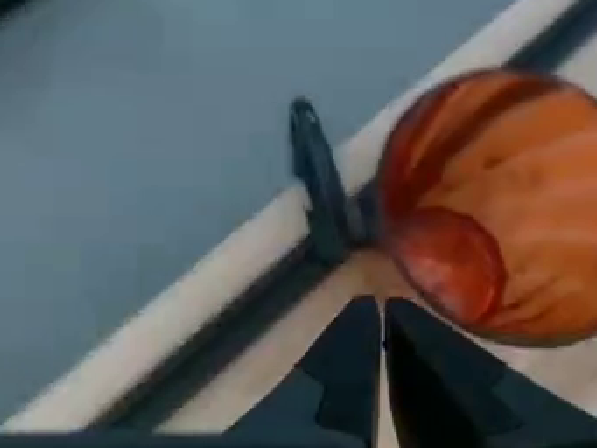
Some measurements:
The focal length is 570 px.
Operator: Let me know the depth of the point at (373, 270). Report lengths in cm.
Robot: 27.7 cm
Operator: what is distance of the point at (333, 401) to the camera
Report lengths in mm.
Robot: 64 mm
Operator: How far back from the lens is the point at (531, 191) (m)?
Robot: 0.216 m
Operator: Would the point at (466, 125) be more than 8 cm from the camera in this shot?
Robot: Yes
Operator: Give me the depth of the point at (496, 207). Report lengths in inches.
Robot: 9.1 in
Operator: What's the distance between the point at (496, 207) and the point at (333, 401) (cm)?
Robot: 18.8 cm
